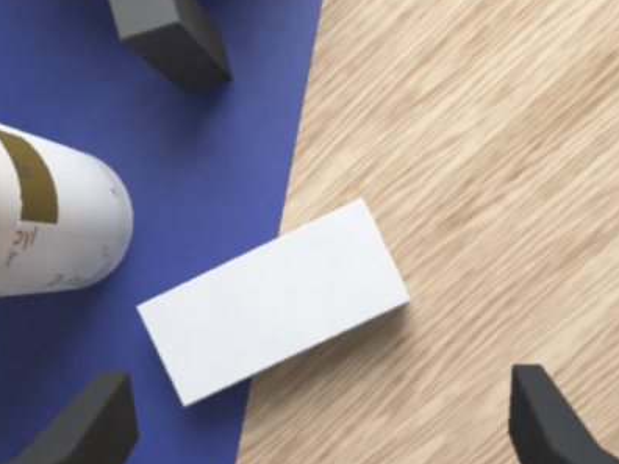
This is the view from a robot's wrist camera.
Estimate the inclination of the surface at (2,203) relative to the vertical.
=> 0°
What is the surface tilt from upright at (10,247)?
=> 1°
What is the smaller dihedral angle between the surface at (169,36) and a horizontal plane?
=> 90°
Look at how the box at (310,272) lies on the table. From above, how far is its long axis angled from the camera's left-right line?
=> 25°
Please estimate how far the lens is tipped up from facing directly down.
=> 8°
